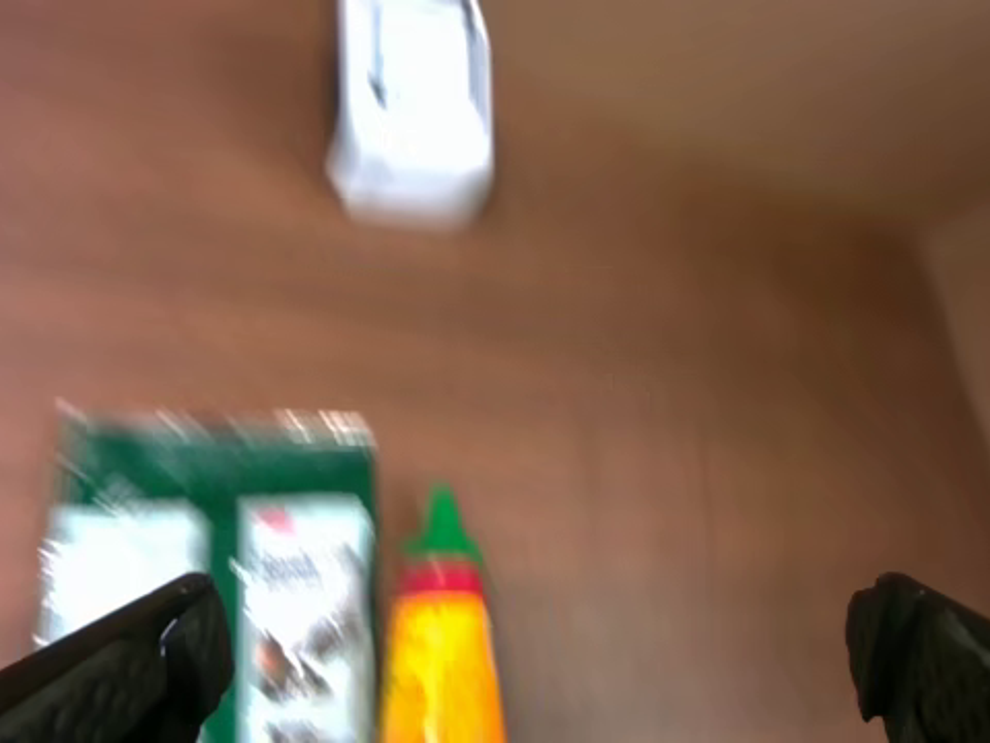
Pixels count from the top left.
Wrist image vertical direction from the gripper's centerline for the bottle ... down
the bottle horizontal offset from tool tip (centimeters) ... left by 4.7
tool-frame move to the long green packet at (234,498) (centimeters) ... left by 15.4 / down by 12.6 / forward by 19.4
